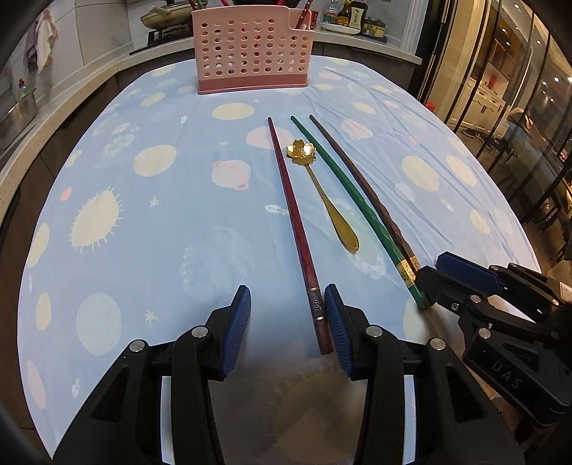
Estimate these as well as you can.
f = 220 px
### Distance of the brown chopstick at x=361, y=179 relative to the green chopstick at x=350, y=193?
2.2 cm

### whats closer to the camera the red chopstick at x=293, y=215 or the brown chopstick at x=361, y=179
the red chopstick

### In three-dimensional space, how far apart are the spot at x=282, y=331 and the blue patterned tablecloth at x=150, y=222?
12.6 cm

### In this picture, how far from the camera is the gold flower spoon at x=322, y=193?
17.6 cm

